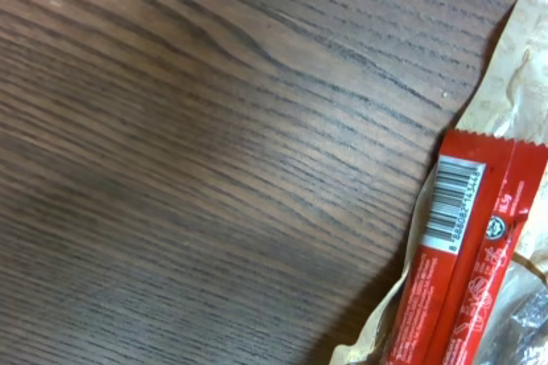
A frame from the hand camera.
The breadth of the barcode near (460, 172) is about 1.2 cm.
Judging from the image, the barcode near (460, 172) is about 3.2 cm long.
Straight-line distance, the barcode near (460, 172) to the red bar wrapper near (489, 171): 0.9 cm.
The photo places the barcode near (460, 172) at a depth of 14.9 cm.
